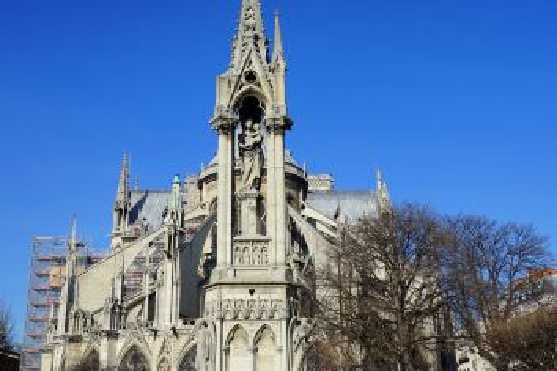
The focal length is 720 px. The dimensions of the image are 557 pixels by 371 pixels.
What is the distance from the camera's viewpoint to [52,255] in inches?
2873

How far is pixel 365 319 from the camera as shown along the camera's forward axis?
119ft

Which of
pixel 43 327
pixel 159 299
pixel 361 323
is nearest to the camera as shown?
pixel 361 323

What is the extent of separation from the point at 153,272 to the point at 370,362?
1907cm

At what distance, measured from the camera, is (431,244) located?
3720 cm

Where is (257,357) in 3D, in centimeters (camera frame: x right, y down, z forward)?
(-41, 331, 1398)

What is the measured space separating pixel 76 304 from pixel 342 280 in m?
21.4

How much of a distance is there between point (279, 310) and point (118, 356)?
3234 centimetres

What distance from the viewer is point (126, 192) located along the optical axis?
72926 mm

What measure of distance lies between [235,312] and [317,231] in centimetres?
3607

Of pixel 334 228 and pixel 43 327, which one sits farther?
pixel 43 327

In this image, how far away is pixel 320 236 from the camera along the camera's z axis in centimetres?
4913

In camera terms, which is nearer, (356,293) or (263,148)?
(263,148)

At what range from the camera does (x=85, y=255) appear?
70394mm

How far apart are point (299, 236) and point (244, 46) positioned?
34.5 meters

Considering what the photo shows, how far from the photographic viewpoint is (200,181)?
62.8 m

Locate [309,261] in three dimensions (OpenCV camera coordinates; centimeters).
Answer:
(190, 475, 4526)

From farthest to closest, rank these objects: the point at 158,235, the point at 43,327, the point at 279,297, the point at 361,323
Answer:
the point at 43,327 > the point at 158,235 > the point at 361,323 > the point at 279,297

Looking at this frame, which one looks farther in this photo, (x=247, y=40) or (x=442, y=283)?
(x=442, y=283)

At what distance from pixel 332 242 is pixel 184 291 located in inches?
419

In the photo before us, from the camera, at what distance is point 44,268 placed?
74683 mm

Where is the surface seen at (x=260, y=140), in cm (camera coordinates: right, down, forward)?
(-41, -100, 1607)

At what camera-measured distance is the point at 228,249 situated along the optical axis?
14822mm
